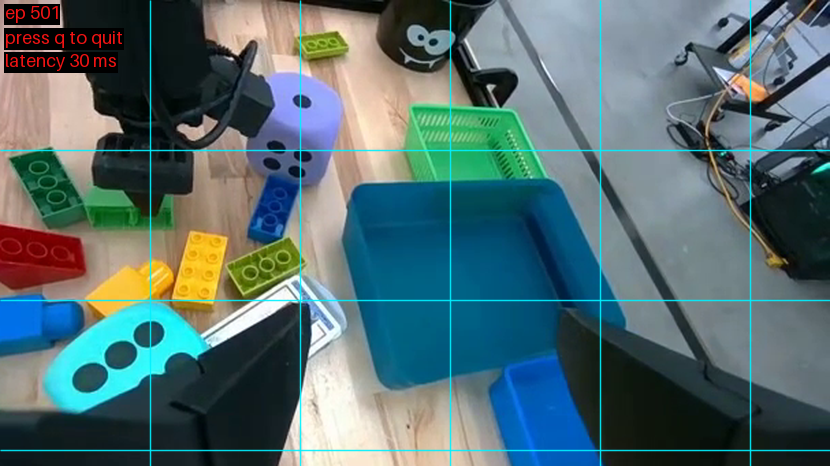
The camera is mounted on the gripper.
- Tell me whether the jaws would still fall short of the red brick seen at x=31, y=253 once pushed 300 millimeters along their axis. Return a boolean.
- false
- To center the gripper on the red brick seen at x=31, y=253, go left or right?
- left
